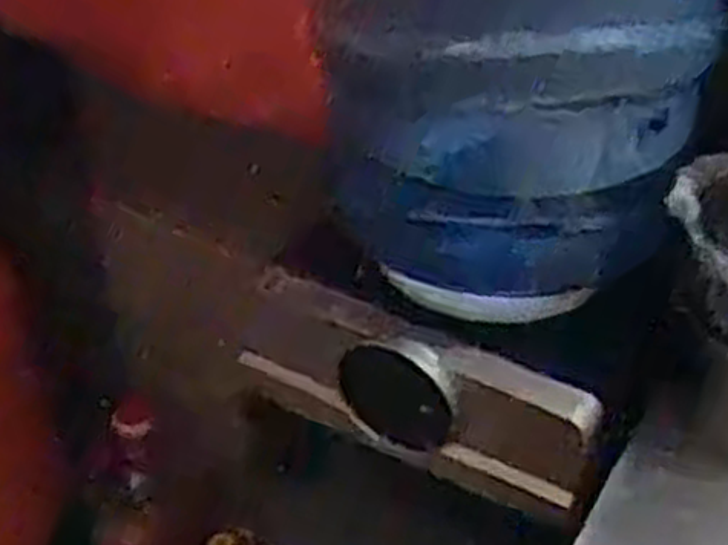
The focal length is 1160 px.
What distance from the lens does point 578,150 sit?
2.224 ft

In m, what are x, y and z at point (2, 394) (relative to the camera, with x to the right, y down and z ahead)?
(-0.410, 0.139, 1.323)

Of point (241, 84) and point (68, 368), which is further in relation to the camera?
point (68, 368)

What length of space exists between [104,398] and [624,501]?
0.798m

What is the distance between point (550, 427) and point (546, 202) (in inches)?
5.74

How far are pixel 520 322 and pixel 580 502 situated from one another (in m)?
0.126

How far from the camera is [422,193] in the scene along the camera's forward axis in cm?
71.3

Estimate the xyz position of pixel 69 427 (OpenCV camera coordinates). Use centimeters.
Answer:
(-34.2, 18.2, 135.3)

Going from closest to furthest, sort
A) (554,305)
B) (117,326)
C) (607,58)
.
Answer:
1. (607,58)
2. (554,305)
3. (117,326)

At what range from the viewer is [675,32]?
0.621 m

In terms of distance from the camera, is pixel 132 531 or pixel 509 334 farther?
pixel 132 531

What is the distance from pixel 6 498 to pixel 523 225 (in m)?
0.880

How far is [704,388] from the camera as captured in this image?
0.688 meters

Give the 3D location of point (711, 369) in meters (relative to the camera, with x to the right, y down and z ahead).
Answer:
(0.207, 0.058, 0.681)

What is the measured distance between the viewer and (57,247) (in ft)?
4.423

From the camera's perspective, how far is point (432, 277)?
29.78 inches

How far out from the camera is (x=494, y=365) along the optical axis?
0.754 m

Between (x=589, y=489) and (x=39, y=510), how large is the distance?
845 mm

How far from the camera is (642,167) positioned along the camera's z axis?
694 millimetres

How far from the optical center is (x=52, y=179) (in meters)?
1.353

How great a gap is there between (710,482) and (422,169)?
0.266 m

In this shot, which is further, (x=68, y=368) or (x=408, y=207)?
(x=68, y=368)

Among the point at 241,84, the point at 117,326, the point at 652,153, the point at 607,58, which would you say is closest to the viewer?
the point at 607,58
